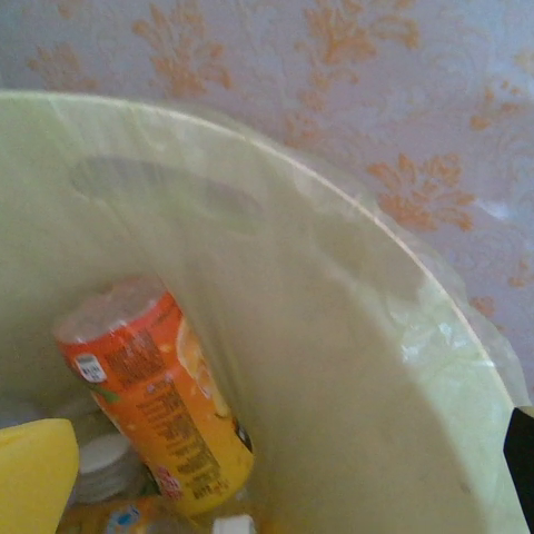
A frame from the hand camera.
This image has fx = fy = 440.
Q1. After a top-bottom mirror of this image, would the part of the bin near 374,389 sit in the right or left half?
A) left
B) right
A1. B

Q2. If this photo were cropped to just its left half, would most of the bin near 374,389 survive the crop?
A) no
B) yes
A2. A

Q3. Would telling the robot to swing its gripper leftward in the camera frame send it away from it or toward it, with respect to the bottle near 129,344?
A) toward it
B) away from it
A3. A

